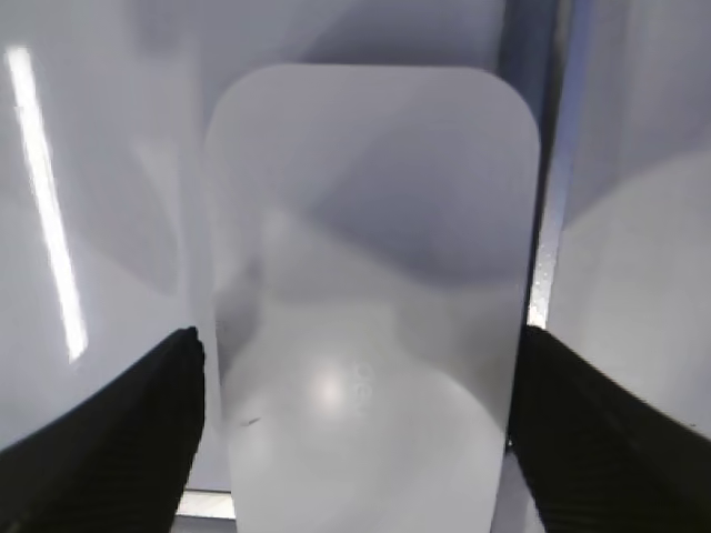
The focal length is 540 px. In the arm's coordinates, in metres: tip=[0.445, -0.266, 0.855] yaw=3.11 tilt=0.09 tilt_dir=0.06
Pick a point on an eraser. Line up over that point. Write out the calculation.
Eraser: at (367, 255)
Going straight down, the gripper lands at: (352, 360)
Gap right in the picture ~ 0.003 m
Gap up in the picture ~ 0.028 m
Picture right, in the arm's axes = (cos(yaw), sin(yaw)) = (cos(3.11), sin(3.11)) = (-1.000, 0.032)
Picture up, in the arm's axes = (-sin(yaw), cos(yaw)) = (-0.032, -1.000)
Move = gap right * picture right + gap up * picture up = 0.003 * (-1.000, 0.032) + 0.028 * (-0.032, -1.000) = (-0.004, -0.028) m
New position = tip + move = (0.445, -0.266) + (-0.004, -0.028) = (0.441, -0.294) m
Length of the move = sqrt((-0.004)**2 + (-0.028)**2) = 0.028 m
Lined up to begin with (within 0.02 m)? 0.028 >= 0.02, so no
